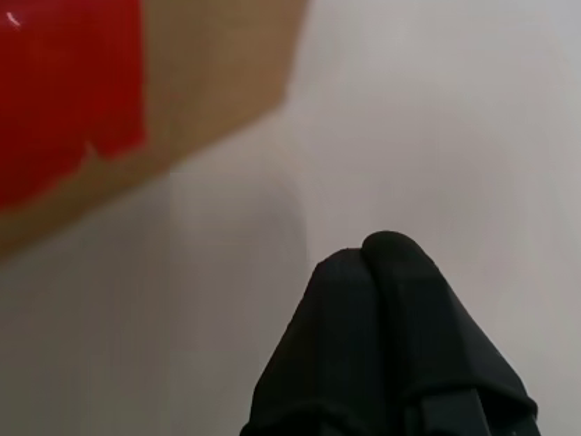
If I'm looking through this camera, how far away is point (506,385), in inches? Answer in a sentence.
Its depth is about 2.4 in.
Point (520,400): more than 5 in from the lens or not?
No
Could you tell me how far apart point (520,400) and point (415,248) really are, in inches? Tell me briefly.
Just about 1.1 in.
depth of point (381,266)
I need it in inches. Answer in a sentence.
I'd estimate 3.0 in.
